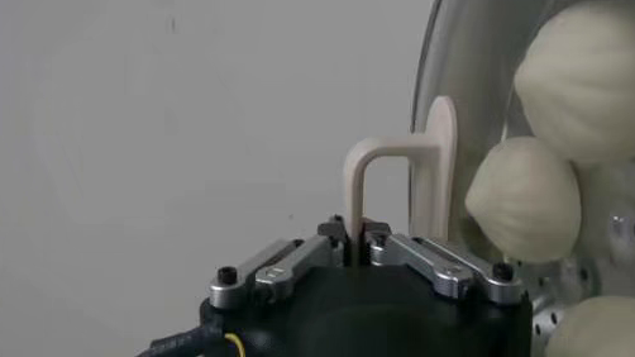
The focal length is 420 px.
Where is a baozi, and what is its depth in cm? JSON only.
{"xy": [597, 77], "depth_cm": 17.8}
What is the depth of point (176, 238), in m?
0.51
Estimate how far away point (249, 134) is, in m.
0.49
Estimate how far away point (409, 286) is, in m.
0.16
